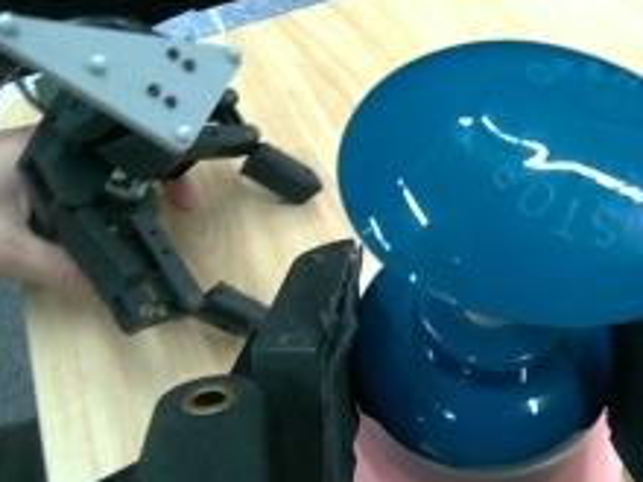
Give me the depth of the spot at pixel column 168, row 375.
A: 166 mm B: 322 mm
B: 322 mm
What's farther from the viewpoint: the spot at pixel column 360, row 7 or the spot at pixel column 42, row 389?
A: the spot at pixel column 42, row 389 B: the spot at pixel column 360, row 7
B: the spot at pixel column 360, row 7
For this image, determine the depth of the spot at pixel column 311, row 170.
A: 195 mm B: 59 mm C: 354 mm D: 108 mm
C: 354 mm
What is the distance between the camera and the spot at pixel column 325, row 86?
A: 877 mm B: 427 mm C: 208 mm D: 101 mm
B: 427 mm
